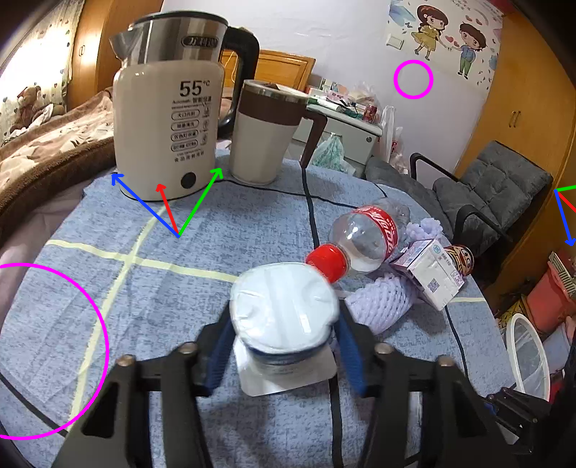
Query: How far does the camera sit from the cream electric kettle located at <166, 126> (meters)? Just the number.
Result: 0.172
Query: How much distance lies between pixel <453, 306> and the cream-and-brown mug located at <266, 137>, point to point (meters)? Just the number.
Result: 0.309
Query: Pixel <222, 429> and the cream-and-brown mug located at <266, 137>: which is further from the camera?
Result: cream-and-brown mug located at <266, 137>
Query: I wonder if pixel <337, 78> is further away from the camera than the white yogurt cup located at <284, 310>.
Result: yes
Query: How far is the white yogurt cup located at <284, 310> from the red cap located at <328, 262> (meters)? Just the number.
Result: 0.079
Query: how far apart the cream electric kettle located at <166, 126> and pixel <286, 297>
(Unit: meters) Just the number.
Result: 0.200
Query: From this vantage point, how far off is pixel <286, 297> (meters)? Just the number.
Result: 0.095
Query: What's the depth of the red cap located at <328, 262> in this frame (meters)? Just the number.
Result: 0.161
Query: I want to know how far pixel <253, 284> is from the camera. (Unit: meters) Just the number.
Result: 0.099
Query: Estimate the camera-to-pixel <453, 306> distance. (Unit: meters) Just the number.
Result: 0.206
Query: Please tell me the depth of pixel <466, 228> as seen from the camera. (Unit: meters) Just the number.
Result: 0.487
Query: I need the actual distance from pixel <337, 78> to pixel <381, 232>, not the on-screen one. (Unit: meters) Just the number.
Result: 1.267
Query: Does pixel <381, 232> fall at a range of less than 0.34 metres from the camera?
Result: yes
